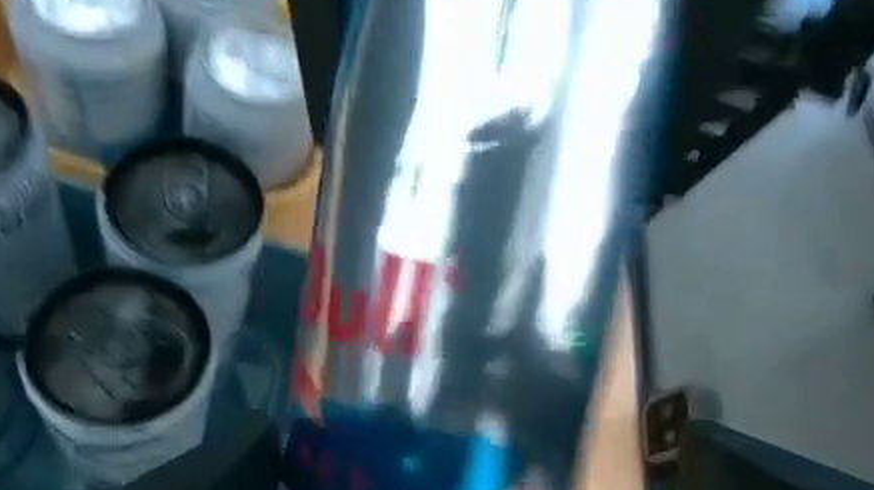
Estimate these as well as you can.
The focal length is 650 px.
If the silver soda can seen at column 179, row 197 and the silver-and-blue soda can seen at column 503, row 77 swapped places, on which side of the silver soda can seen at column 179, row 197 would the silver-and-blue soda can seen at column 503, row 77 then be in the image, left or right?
left
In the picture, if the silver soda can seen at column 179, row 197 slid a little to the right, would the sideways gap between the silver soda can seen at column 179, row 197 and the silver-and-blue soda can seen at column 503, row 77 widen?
no
